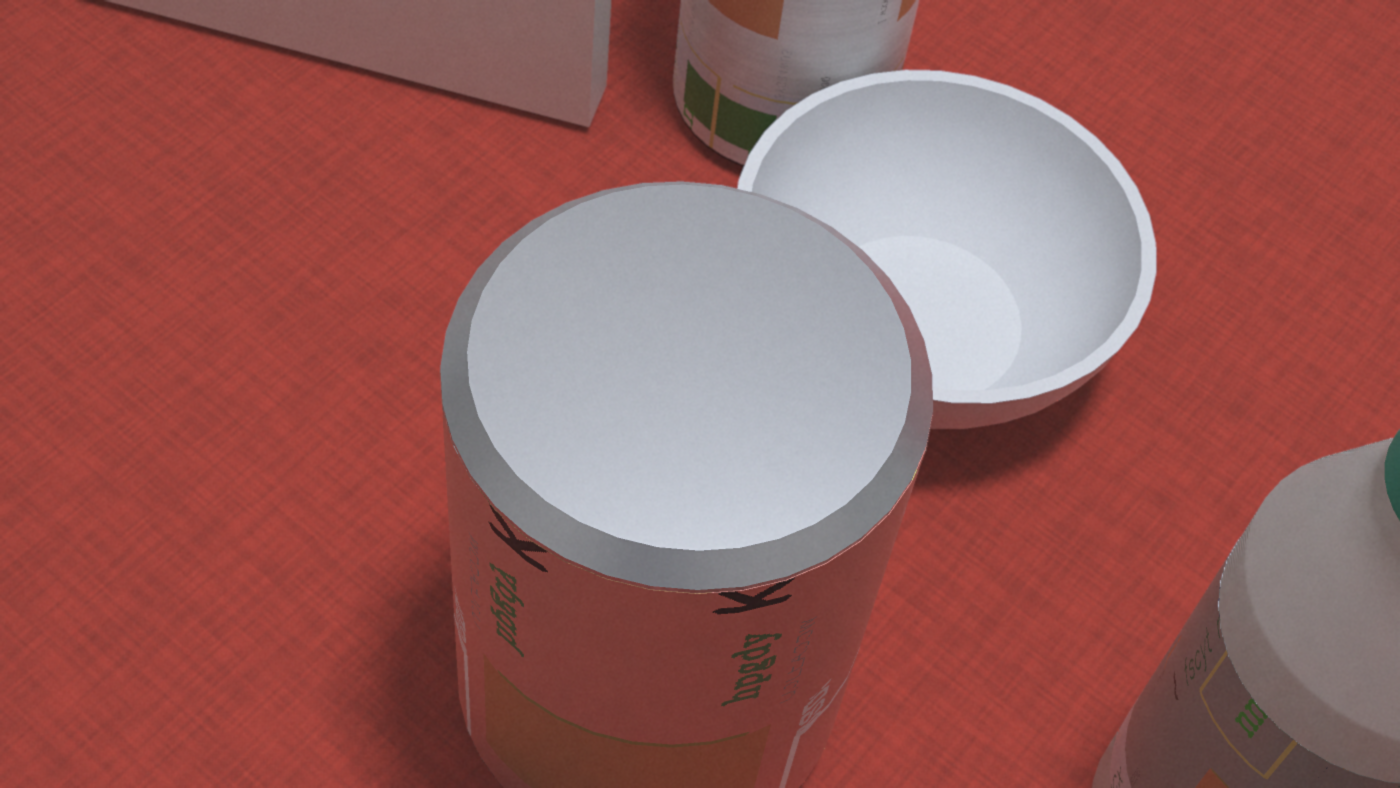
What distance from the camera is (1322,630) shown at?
0.898 feet

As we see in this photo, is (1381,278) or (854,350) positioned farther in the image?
(1381,278)

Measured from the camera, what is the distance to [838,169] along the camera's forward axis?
1.401 ft

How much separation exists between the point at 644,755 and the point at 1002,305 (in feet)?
0.521

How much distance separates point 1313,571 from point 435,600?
0.176 m

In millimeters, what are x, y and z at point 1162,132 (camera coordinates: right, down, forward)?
(113, -64, 466)

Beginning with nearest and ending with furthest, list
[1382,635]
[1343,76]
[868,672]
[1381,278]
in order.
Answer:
[1382,635]
[868,672]
[1381,278]
[1343,76]

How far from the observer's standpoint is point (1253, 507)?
0.407 metres

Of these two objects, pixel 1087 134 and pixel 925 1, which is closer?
pixel 1087 134

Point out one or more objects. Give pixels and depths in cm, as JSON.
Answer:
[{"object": "bowl", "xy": [974, 228], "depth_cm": 43.4}]

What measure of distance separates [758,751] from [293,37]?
0.726ft

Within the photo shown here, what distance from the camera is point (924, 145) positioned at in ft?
1.412

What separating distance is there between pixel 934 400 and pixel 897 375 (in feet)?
0.297

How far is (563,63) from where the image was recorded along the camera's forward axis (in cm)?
43.3

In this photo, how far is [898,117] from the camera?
42.6 centimetres

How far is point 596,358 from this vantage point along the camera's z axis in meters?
0.280

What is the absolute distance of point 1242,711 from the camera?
0.294 metres

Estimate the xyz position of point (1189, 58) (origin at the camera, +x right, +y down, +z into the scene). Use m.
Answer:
(0.124, -0.085, 0.481)
